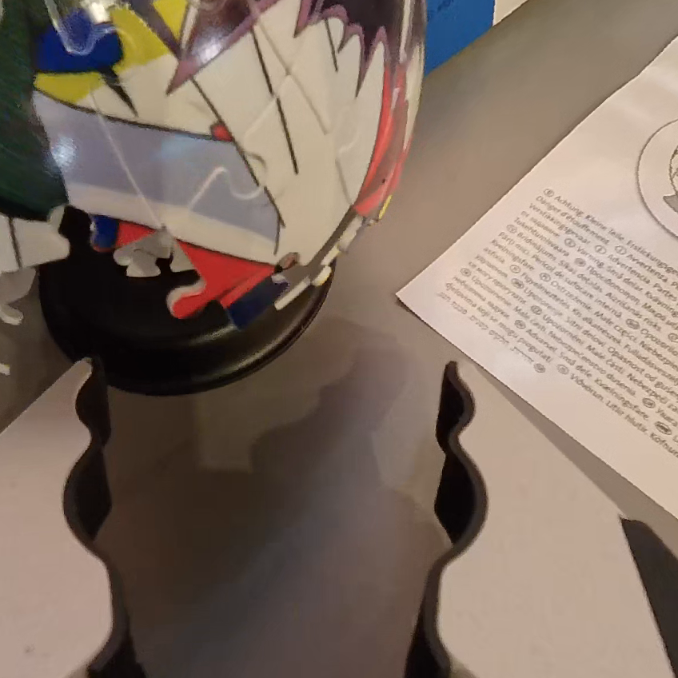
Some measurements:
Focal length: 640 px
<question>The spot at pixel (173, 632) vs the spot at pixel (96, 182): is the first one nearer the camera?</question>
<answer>No.</answer>
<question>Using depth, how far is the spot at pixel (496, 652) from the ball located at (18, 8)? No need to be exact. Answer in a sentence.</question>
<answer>The distance of the spot at pixel (496, 652) from the ball located at (18, 8) is about 0.09m.</answer>
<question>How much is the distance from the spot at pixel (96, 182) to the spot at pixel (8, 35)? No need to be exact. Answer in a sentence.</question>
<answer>A string stretched from the spot at pixel (96, 182) to the spot at pixel (8, 35) would measure 0.02m.</answer>
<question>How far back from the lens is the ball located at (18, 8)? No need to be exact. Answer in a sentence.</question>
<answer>In camera coordinates, the ball located at (18, 8) has a depth of 0.08m.</answer>
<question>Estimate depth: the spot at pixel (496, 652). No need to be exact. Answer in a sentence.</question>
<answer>In this image, the depth of the spot at pixel (496, 652) is roughly 0.07m.</answer>
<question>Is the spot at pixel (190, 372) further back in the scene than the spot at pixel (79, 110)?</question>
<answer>Yes.</answer>
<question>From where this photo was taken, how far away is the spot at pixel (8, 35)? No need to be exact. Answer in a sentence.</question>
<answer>The distance between the camera and the spot at pixel (8, 35) comes out to 0.08m.</answer>
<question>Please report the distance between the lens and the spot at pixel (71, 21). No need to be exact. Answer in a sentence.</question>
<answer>Seen from the camera, the spot at pixel (71, 21) lies at a depth of 0.08m.</answer>
